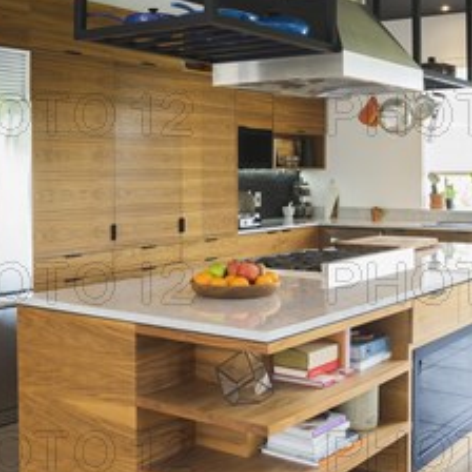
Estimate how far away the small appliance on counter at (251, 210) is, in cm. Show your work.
Edges: (249, 190), (249, 229)
Physical size ≈ 34.9 cm
Size in pixels = 229 - 190 = 39 px
Focal length ≈ 790 px
Distance from the camera = focal length × physical size / size in pixels = 790 × 34.9 / 39 = 706.9 cm
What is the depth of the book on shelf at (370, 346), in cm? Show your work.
Edges: (349, 347), (390, 347)
Physical size ≈ 15.9 cm
Size in pixels = 390 - 349 = 41 px
Distance from the camera = focal length × physical size / size in pixels = 790 × 15.9 / 41 = 306.4 cm
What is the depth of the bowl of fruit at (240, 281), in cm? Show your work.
Edges: (191, 279), (279, 279)
Physical size ≈ 34.2 cm
Size in pixels = 279 - 191 = 88 px
Distance from the camera = focal length × physical size / size in pixels = 790 × 34.2 / 88 = 307.0 cm
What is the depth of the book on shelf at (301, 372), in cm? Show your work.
Edges: (273, 371), (337, 370)
Physical size ≈ 22.8 cm
Size in pixels = √((337 - 273)² + (371 - 370)²) = 64 px
Distance from the camera = focal length × physical size / size in pixels = 790 × 22.8 / 64 = 281.4 cm
